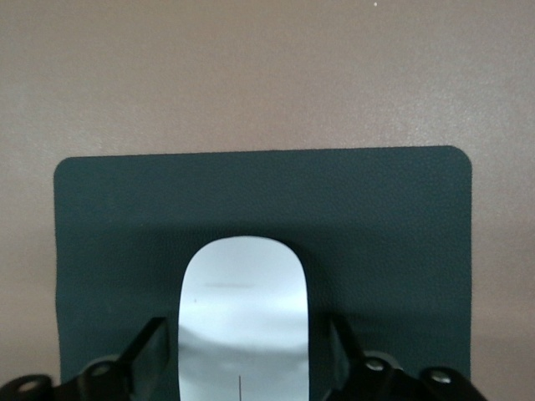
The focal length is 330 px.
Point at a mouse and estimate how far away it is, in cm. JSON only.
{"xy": [244, 304], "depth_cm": 13.9}
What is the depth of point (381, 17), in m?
0.14
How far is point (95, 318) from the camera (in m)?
0.17
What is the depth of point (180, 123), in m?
0.16
